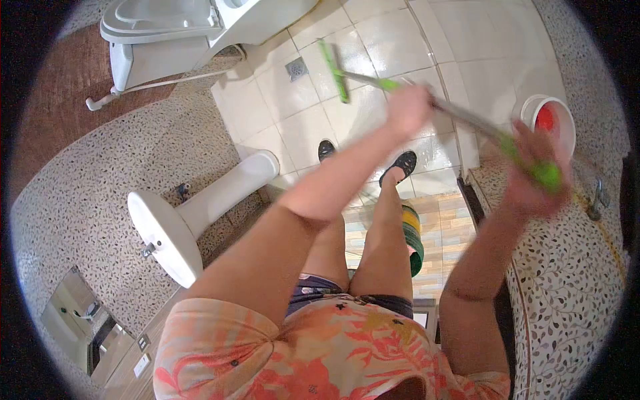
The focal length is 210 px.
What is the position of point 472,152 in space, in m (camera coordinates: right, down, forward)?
(0.618, -0.210, 0.668)

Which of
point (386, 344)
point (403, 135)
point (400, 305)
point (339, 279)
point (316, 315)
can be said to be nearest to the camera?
point (386, 344)

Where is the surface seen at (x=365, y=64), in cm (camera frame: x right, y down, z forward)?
(17.5, -59.5, 72.4)

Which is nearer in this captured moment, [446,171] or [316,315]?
[316,315]

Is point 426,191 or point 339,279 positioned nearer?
point 339,279

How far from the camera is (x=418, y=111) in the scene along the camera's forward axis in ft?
0.870

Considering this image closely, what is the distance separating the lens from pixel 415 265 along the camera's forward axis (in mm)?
887

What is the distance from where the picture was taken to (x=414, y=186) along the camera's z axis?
97.8cm

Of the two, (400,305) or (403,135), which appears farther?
(400,305)

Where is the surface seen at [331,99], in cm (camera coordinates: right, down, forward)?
(3.4, -49.4, 89.0)

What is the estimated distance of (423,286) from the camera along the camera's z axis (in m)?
1.355

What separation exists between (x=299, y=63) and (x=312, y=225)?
930mm

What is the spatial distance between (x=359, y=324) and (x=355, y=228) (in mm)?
1148

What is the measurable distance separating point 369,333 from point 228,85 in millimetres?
1389

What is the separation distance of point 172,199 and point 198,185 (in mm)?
194

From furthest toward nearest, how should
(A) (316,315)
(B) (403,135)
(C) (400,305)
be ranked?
(C) (400,305) → (B) (403,135) → (A) (316,315)

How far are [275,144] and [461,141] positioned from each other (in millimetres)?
978

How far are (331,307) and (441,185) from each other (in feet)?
3.046

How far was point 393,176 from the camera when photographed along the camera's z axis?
911mm

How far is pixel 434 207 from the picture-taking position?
1.021m

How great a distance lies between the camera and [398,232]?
58.2 centimetres

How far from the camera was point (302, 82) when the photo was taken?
895 mm

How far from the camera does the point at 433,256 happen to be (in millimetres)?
1219
